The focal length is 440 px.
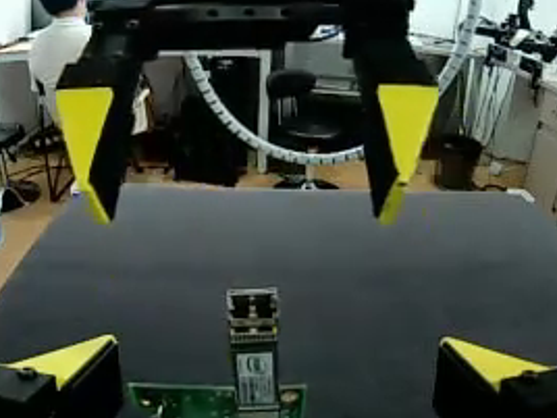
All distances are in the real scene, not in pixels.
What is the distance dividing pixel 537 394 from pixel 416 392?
280 millimetres

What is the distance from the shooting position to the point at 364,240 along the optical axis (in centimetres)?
50.7

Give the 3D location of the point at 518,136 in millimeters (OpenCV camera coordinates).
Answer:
(1323, -385, 2127)

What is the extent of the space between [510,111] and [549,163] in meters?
0.53

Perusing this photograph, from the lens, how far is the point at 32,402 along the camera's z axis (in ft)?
0.21

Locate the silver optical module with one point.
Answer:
[252,337]

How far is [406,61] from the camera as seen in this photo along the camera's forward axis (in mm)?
143

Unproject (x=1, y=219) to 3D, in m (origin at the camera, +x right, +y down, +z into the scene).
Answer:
(-1.385, 0.070, 1.873)

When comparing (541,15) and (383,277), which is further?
(541,15)

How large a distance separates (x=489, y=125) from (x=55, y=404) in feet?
8.77

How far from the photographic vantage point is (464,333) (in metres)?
0.37

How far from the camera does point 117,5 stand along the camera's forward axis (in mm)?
155

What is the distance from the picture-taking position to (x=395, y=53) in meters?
0.15

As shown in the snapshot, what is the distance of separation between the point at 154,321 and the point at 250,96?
200.8 cm

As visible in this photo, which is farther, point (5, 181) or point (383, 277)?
point (5, 181)

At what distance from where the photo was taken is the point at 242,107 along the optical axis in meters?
2.28

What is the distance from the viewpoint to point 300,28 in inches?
6.55
